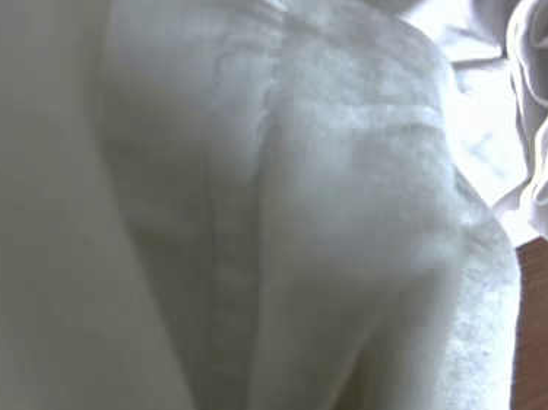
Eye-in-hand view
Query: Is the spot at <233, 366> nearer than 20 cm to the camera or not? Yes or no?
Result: Yes.
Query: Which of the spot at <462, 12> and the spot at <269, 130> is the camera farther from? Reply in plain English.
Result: The spot at <462, 12> is the farther one.
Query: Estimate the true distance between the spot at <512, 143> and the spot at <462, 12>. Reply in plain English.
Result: roughly 6.2 cm
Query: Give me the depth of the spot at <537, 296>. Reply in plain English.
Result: It's about 25.2 cm away.
